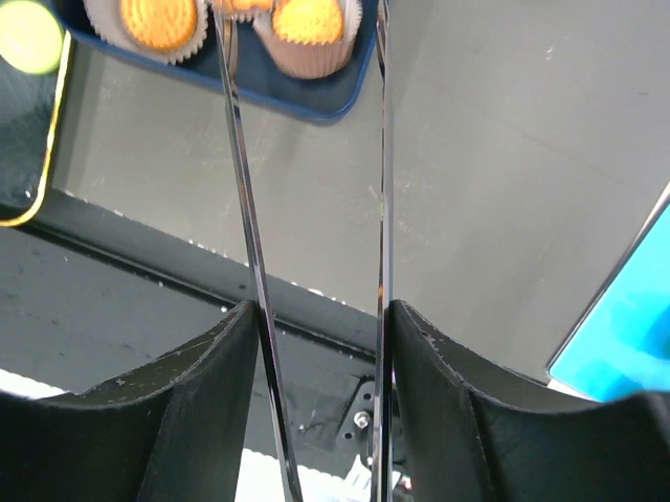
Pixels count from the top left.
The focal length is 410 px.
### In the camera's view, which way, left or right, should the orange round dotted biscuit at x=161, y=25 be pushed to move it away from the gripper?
left

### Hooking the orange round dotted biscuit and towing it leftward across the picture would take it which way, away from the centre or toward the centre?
away from the centre

